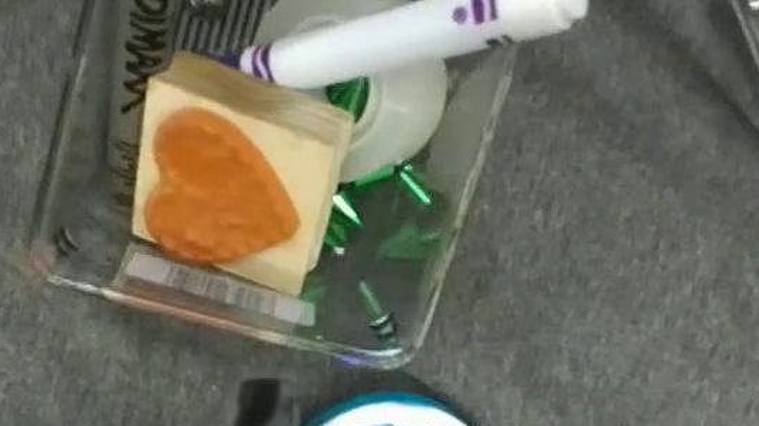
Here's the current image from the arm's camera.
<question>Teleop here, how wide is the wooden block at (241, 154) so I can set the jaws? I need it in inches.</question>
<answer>Somewhere near 2 inches.</answer>
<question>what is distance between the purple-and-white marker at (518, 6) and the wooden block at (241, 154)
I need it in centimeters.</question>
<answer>That's roughly 8 centimeters.</answer>
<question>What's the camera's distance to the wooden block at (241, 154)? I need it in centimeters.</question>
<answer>Estimated at 26 centimeters.</answer>
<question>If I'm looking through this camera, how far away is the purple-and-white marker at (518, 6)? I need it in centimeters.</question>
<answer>23 centimeters or so.</answer>
